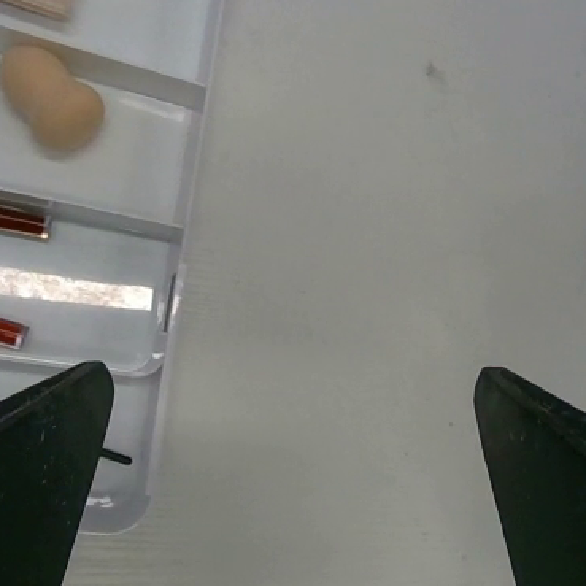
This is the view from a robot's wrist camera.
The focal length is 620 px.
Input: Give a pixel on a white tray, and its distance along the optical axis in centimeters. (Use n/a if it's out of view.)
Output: x=200, y=105, 35.6 cm
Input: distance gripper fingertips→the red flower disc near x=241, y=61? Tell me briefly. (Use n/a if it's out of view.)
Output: n/a
